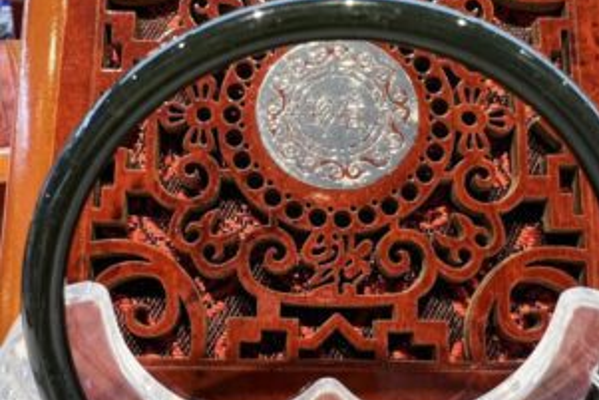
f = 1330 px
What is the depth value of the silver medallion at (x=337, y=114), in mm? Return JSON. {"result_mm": 222}
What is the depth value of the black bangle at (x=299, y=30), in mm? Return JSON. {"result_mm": 153}
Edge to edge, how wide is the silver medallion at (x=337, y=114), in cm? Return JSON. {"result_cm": 2.7}
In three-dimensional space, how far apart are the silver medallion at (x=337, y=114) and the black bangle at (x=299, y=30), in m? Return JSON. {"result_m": 0.070}
